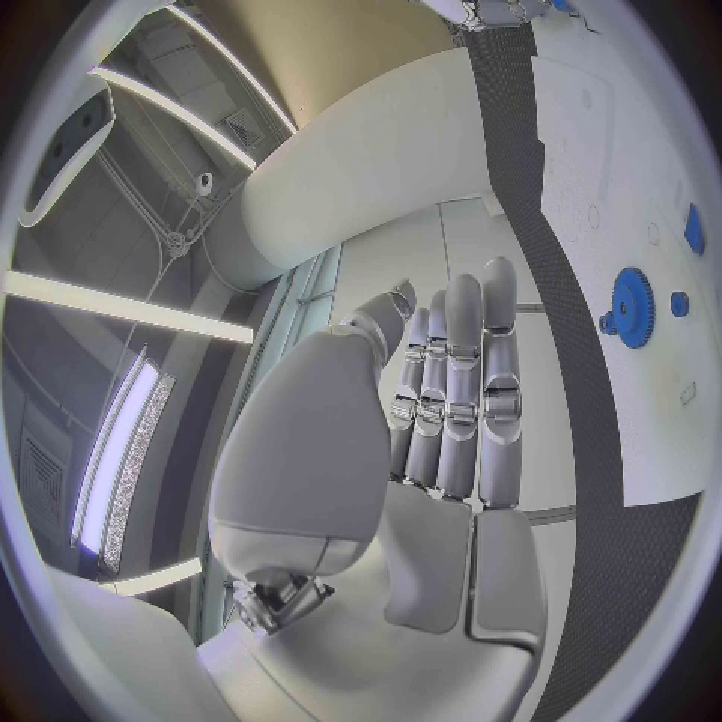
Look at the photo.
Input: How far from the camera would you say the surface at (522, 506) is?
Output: Estimated at 665 millimetres.
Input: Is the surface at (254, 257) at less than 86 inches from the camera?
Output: yes
